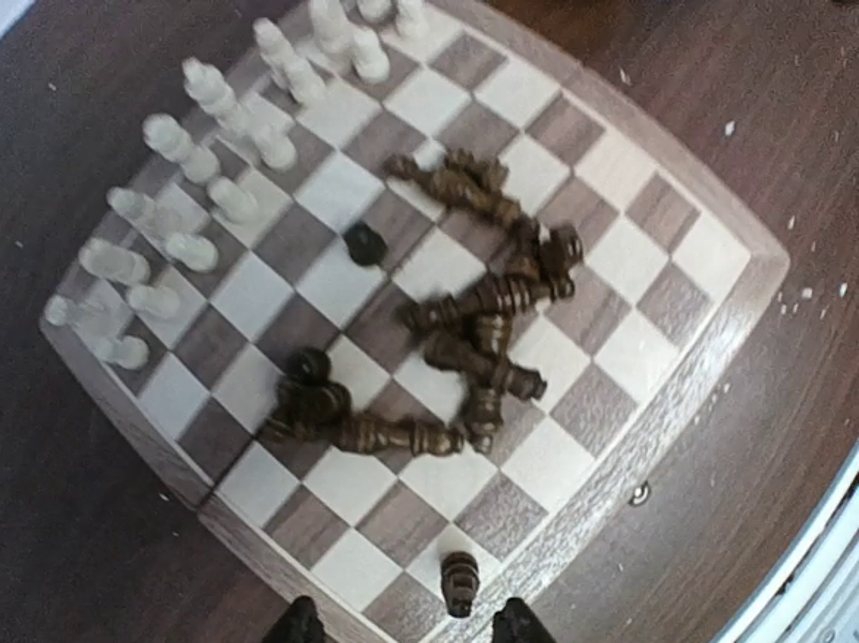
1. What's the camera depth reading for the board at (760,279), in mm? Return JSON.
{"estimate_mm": 193}
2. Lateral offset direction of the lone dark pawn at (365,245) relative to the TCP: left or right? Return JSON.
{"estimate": "left"}
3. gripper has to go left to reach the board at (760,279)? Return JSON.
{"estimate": false}
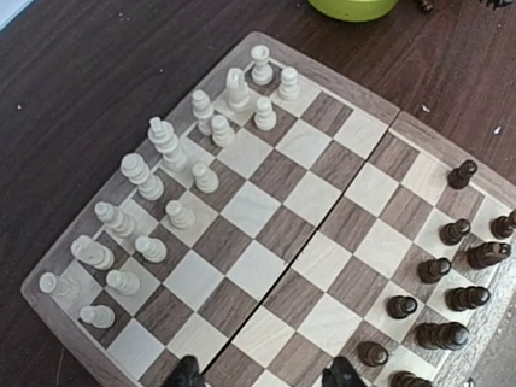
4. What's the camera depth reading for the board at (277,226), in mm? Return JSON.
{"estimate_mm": 267}
